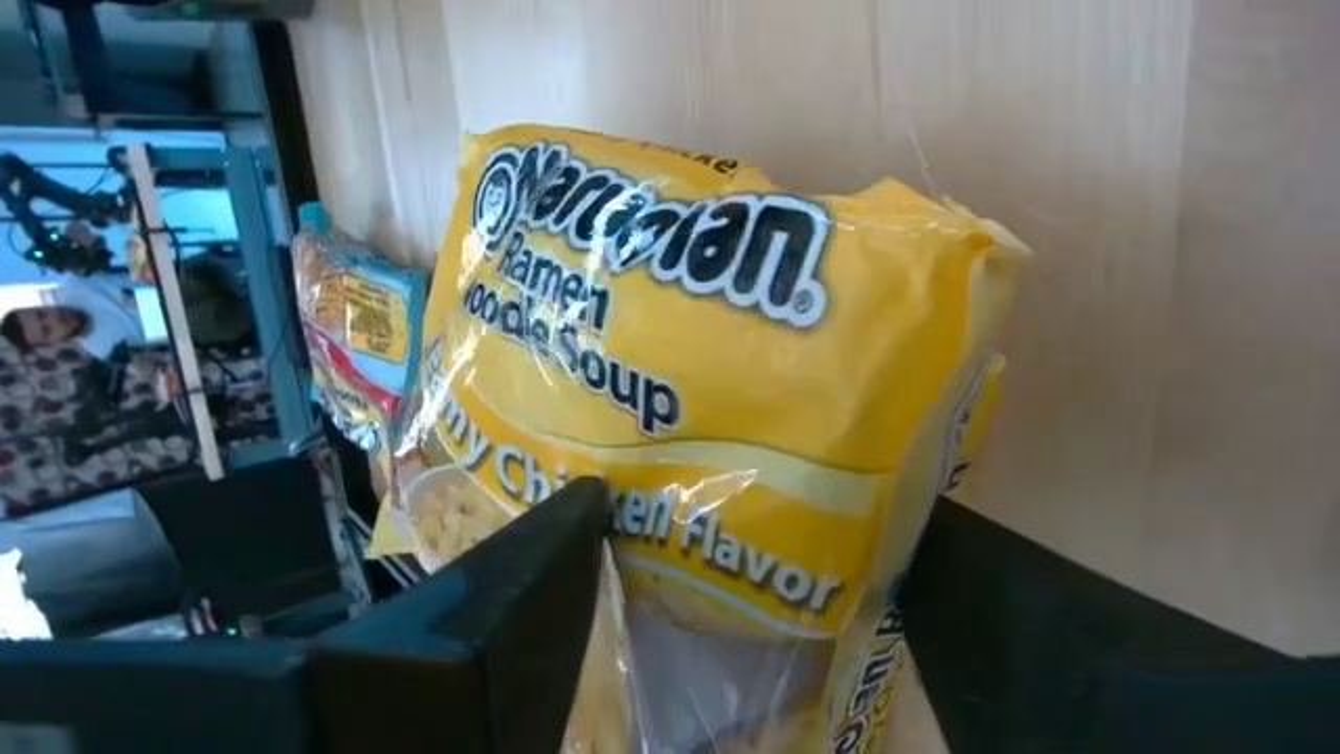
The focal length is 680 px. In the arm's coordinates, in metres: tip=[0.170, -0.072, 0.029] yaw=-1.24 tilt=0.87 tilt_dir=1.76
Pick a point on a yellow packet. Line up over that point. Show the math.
Yellow packet: pixel (712, 398)
Where the gripper would land: (738, 502)
Offset right in the picture: about 0.015 m (measured in the arm's xy plane; from this camera angle, the point appears left of the landing spot)
Offset up in the picture: about 0.023 m
Picture right, in the arm's axes = (cos(yaw), sin(yaw)) = (cos(-1.24), sin(-1.24)) = (0.325, -0.946)
Picture up, in the arm's axes = (-sin(yaw), cos(yaw)) = (0.946, 0.325)
Move = offset right * picture right + offset up * picture up = 0.015 * (0.325, -0.946) + 0.023 * (0.946, 0.325) = (0.027, -0.007) m
New position = tip + move = (0.170, -0.072) + (0.027, -0.007) = (0.197, -0.079) m
Distance to move = sqrt(0.027^2 + (-0.007)^2) = 0.028 m
Lined up already (within 0.02 m)? 0.028 >= 0.02, so no
